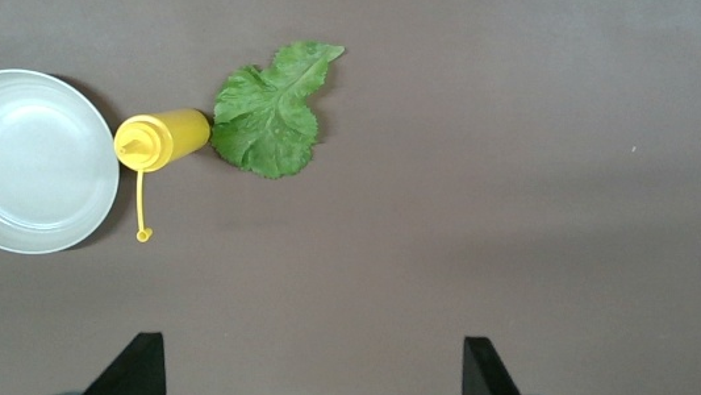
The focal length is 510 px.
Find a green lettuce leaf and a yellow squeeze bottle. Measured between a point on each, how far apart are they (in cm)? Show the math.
Green lettuce leaf: at (265, 124), depth ≈ 53.9 cm
Yellow squeeze bottle: at (157, 140), depth ≈ 40.9 cm
Gap across the image ≈ 6.9 cm
Depth gap = 53.9 - 40.9 = 13.0 cm
Straight-line distance = sqrt(gap across the image^2 + depth gap^2) = sqrt(6.9^2 + 13.0^2) = 14.7 cm
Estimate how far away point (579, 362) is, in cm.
60.5
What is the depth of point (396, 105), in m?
0.55
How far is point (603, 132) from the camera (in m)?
0.56
